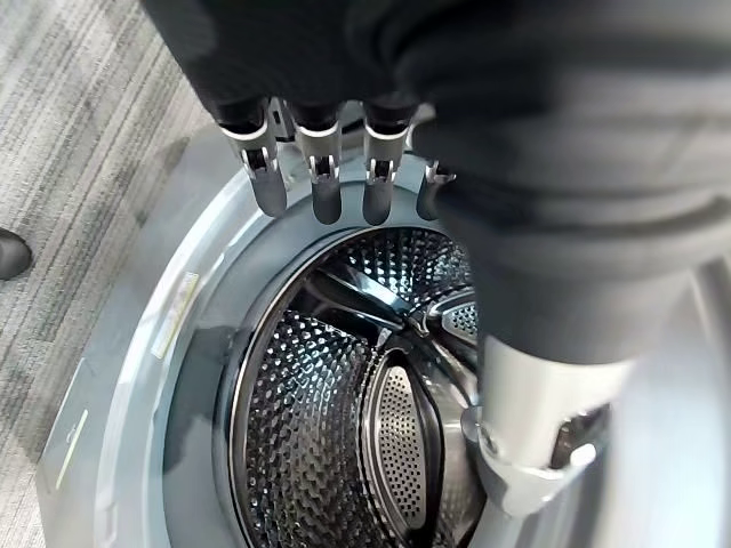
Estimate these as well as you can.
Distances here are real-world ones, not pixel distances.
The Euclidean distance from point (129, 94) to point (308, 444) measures 23.1 in.
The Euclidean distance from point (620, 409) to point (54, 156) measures 25.4 in.
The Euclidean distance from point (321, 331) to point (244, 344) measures 8.7 in.
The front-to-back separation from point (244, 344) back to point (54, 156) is 3.9 in.
